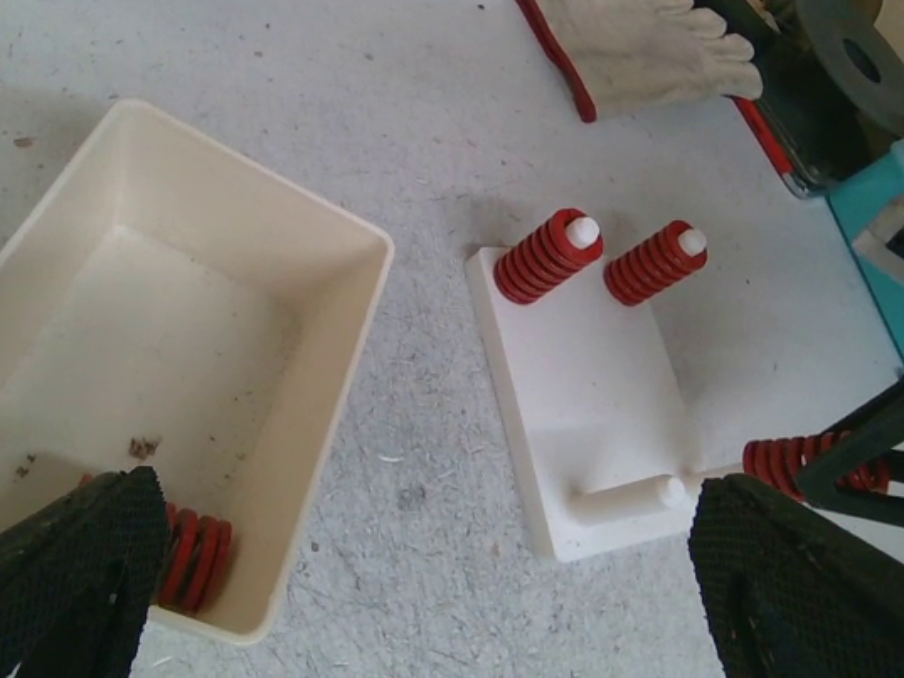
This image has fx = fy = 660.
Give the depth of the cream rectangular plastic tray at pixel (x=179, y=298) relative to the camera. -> 10.6 inches.
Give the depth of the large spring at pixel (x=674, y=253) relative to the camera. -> 13.7 inches.
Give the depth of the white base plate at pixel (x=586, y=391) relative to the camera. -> 13.5 inches.
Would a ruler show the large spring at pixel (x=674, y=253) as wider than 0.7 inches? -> Yes.
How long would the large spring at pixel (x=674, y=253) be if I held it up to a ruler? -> 2.4 inches.
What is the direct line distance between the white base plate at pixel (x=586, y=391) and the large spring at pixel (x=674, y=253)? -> 3.4 inches.
